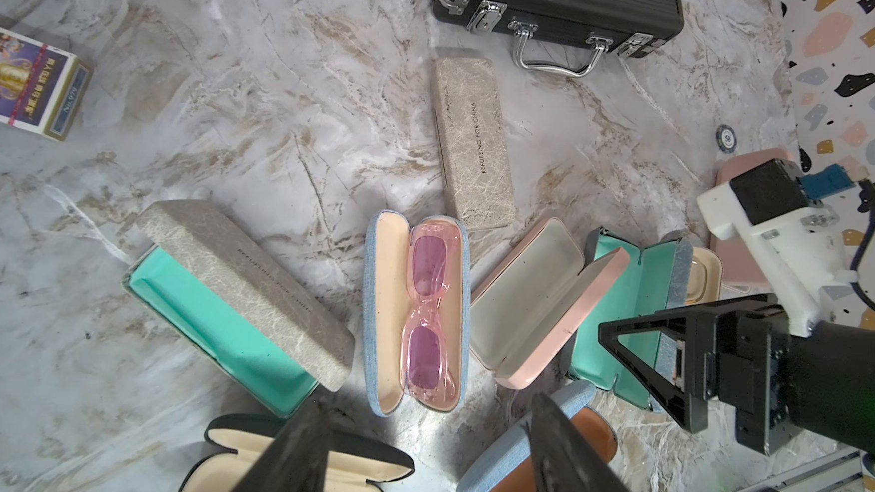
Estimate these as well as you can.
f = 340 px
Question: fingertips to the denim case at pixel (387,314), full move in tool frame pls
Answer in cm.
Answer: left 3.8 cm / down 11.7 cm / forward 17.1 cm

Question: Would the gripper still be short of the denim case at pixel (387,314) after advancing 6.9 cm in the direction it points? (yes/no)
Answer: yes

